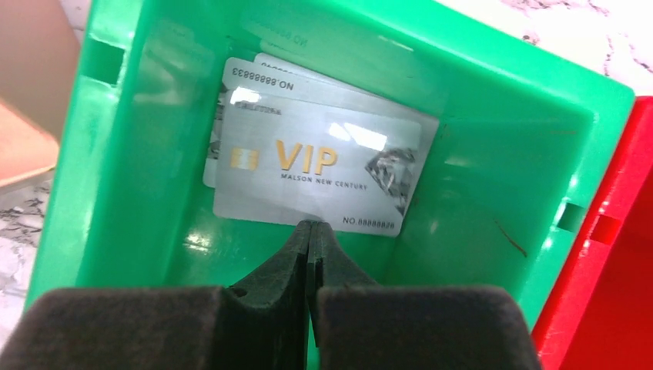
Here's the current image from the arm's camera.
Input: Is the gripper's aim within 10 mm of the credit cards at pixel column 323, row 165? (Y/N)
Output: N
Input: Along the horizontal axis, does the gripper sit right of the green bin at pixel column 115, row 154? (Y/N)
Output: Y
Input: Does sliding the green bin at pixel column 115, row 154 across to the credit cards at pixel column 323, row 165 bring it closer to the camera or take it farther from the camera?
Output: farther
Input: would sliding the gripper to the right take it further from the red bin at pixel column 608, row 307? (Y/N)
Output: N
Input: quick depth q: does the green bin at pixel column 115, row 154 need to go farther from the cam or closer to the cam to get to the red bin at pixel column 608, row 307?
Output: farther
